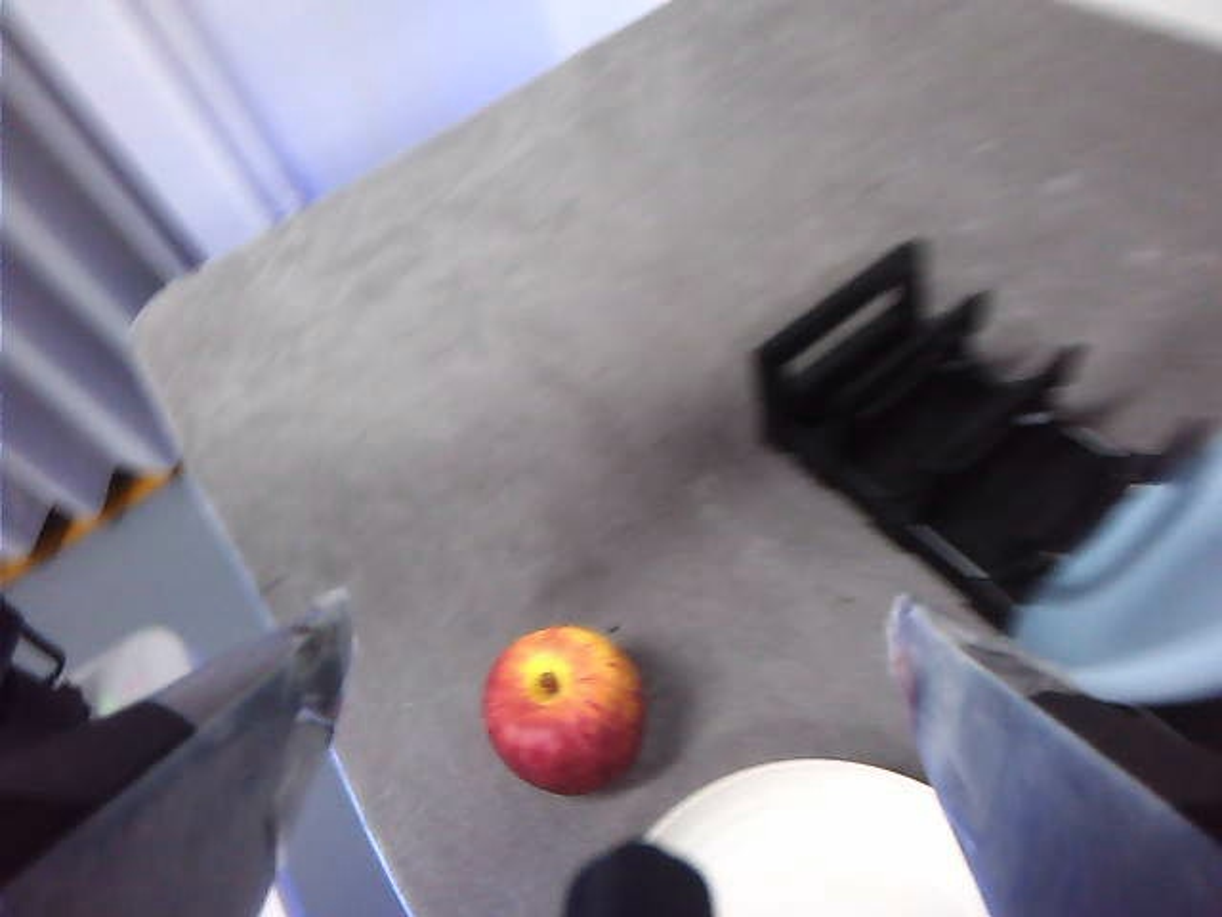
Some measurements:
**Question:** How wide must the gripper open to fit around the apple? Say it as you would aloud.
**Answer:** Three inches.

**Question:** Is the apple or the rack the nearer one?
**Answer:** The apple.

